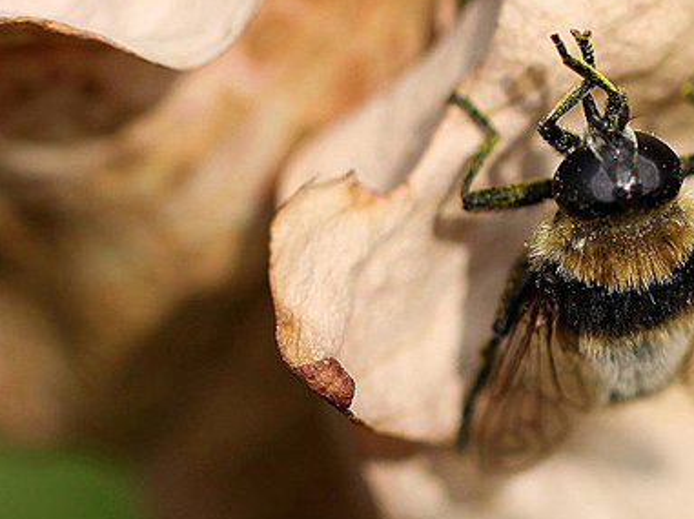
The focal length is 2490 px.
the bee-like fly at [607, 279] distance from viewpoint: 9.4cm
